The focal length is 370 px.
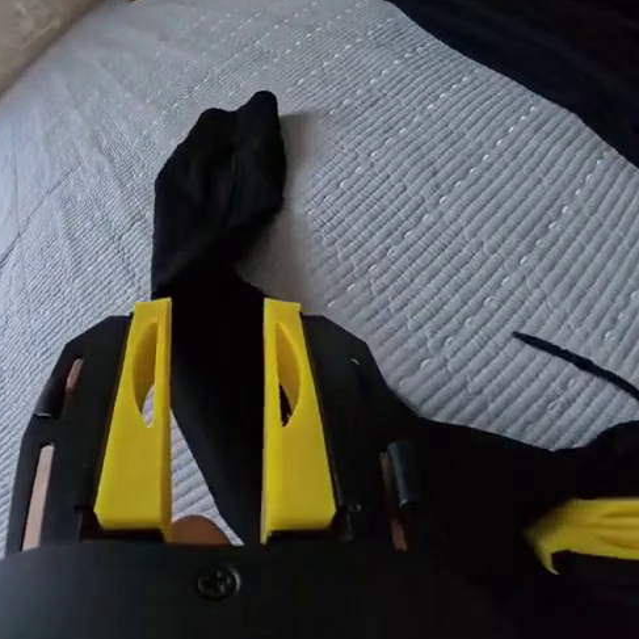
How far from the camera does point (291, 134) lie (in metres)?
0.369

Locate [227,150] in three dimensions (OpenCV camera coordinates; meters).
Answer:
(-0.092, -0.181, 0.358)

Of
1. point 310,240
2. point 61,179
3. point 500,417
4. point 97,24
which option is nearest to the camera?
point 500,417

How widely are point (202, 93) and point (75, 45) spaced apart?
0.925 metres

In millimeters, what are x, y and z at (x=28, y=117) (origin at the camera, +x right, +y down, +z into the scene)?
(-777, -564, 699)

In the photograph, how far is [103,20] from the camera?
2.725 ft

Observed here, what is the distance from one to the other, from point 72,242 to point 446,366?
0.471 meters

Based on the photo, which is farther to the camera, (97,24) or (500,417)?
(97,24)

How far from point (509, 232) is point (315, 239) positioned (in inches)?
6.31

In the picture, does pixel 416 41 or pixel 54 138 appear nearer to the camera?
pixel 416 41

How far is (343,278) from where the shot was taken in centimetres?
29.6

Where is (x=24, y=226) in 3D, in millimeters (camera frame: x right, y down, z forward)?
(-502, -158, 483)

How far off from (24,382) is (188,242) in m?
0.287

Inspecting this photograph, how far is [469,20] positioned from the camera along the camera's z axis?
11.59 inches

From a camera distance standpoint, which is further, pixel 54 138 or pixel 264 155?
pixel 54 138

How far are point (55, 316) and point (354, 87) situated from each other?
455 mm

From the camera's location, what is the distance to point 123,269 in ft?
1.205

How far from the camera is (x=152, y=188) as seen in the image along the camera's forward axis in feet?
1.322

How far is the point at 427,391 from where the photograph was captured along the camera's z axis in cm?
25.2

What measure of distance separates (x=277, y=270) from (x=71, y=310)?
10.45 inches

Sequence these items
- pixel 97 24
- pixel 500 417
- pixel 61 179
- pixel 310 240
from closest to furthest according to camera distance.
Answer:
pixel 500 417, pixel 310 240, pixel 61 179, pixel 97 24

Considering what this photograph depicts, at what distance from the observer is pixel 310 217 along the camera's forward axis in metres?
0.326

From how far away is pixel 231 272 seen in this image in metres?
0.320
